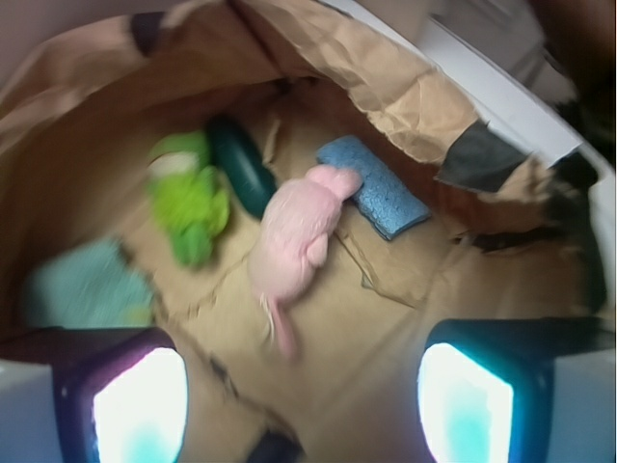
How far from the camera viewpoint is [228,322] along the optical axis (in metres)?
0.19

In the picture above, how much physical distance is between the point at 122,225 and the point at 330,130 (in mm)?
143

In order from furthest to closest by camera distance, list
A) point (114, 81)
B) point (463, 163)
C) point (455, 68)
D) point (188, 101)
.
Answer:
point (455, 68), point (188, 101), point (114, 81), point (463, 163)

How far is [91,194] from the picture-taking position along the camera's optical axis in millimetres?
182

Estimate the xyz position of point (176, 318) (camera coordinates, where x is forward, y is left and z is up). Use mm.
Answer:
(188, 69, -49)

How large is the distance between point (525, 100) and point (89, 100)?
28.0cm

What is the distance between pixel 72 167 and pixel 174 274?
0.270 ft

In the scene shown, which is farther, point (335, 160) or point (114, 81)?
point (335, 160)

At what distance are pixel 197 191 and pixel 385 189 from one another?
0.10 m

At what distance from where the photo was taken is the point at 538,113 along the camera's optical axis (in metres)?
0.21

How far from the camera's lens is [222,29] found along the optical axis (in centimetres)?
13.5

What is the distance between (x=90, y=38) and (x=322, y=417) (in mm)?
221

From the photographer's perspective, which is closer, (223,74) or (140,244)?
(223,74)

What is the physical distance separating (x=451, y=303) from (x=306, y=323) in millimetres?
84

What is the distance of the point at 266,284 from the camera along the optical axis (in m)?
0.17

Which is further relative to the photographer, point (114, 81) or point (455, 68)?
point (455, 68)

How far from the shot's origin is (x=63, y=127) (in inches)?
5.96

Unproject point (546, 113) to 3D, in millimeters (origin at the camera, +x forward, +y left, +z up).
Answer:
(214, -184, 89)

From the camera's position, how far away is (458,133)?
10.2 cm

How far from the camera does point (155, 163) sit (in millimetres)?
177

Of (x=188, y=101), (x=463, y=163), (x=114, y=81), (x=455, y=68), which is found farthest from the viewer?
(x=455, y=68)

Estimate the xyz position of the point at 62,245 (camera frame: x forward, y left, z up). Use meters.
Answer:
(0.180, 0.136, -0.005)

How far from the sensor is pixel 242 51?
14.7cm
